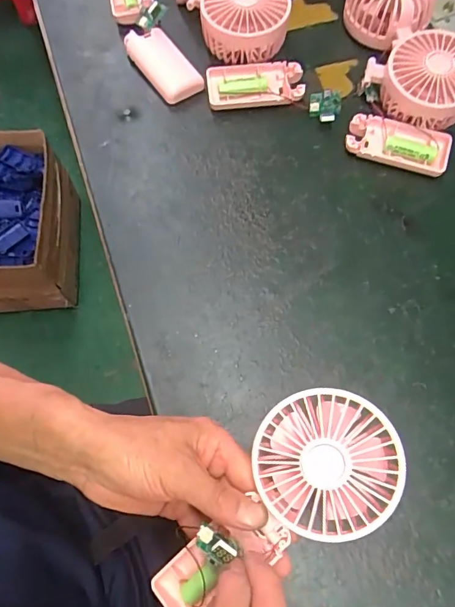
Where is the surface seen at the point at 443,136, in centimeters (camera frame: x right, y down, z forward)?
(20.6, -15.7, 44.0)

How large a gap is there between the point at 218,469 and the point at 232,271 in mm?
178

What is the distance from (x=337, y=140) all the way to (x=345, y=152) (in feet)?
0.056

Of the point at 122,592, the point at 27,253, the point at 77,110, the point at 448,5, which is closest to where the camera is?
the point at 122,592

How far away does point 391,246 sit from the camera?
40.7 cm

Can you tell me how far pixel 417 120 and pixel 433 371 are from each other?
24.2 cm

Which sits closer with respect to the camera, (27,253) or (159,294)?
(159,294)

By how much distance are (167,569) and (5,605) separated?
0.335ft

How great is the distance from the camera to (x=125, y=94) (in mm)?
468

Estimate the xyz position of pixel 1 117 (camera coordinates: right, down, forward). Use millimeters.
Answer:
(-752, -609, 1525)

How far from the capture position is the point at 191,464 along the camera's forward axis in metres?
0.261

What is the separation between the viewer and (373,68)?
45.4cm

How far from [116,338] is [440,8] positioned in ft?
3.028

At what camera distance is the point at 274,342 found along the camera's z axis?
0.372 m

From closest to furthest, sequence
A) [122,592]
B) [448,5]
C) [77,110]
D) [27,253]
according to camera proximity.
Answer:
[122,592] → [77,110] → [448,5] → [27,253]

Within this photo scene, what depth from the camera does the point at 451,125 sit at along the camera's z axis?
0.447 m

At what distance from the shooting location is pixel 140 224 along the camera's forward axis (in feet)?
1.376

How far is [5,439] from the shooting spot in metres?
0.294

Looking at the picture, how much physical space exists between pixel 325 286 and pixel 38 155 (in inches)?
35.41

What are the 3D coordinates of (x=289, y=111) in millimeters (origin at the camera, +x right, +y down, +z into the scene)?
(61, -188, 460)

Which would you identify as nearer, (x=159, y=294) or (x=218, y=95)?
(x=159, y=294)

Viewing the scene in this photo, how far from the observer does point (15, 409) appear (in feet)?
0.945
